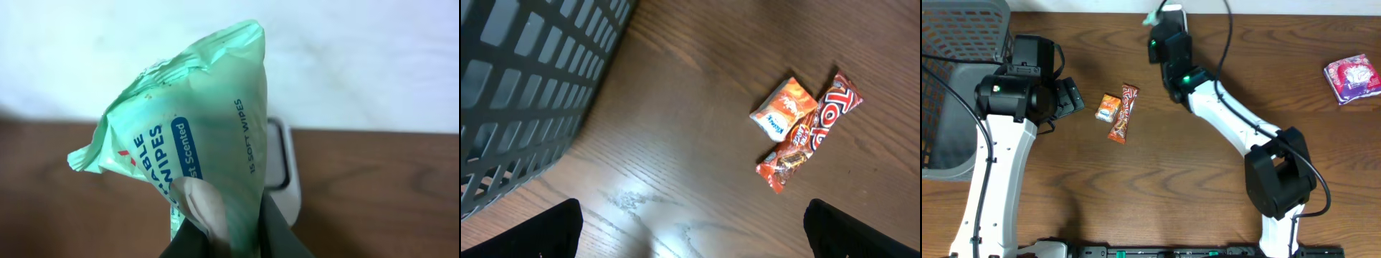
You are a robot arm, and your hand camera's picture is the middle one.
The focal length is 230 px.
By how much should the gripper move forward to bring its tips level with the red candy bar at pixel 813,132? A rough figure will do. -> 8 in
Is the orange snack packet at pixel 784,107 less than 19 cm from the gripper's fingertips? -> no
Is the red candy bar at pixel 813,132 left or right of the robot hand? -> right
